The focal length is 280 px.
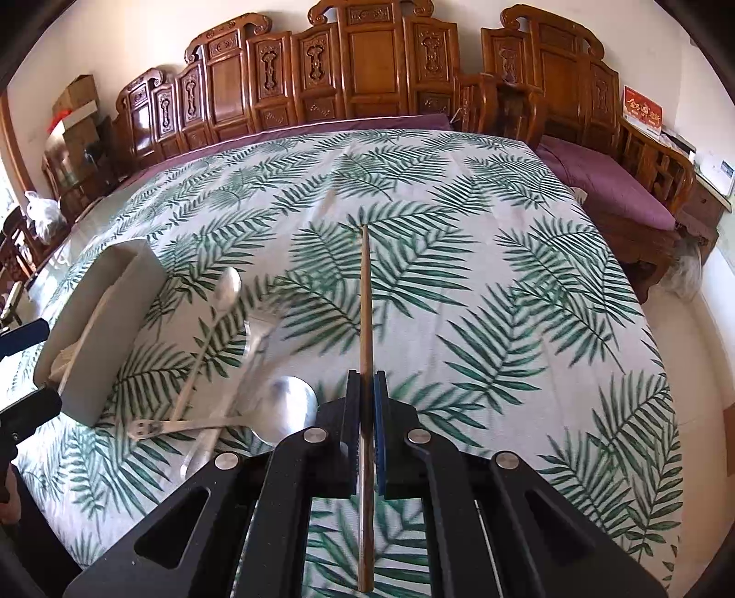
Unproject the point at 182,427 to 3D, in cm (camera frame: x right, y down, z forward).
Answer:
(-13.4, 8.6, 16.3)

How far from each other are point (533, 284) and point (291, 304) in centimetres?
20.9

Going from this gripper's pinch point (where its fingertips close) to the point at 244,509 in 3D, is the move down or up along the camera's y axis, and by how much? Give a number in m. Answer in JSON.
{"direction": "down", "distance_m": 0.018}

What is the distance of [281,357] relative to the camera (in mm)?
196

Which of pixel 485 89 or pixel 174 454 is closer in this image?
pixel 174 454

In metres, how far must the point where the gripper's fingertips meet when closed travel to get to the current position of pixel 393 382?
0.052

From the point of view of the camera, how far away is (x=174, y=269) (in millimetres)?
279

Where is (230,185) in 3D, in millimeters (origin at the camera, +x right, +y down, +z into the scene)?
(-229, -211, 405)

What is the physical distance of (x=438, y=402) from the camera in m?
0.166

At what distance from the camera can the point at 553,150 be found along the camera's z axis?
654 millimetres

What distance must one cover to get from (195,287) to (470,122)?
0.809 metres

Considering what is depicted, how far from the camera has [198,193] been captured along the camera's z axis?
410 millimetres

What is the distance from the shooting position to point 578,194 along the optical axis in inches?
19.95

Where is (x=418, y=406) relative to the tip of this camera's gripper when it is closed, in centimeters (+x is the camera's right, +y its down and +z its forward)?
(3.1, 2.3, 3.6)

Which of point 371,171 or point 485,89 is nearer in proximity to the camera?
point 371,171

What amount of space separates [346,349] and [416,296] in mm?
70

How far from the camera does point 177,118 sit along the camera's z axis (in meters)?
1.019

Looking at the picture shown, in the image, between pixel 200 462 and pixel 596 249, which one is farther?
pixel 596 249

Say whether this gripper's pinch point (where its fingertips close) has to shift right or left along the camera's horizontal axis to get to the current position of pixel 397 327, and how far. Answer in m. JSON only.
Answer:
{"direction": "right", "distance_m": 0.021}

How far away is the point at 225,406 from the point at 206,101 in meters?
1.552

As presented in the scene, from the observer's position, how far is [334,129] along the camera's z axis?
883 millimetres

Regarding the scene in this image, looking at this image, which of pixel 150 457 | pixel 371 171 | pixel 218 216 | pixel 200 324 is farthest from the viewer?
pixel 371 171

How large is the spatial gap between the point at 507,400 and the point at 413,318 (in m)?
0.090

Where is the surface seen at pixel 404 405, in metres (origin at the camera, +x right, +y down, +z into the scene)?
(0.014, 0.034, 0.098)

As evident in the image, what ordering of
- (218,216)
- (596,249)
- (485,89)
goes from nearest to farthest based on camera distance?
1. (596,249)
2. (218,216)
3. (485,89)

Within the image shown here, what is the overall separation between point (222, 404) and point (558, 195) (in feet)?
1.534

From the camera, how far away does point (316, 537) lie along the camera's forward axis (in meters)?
0.119
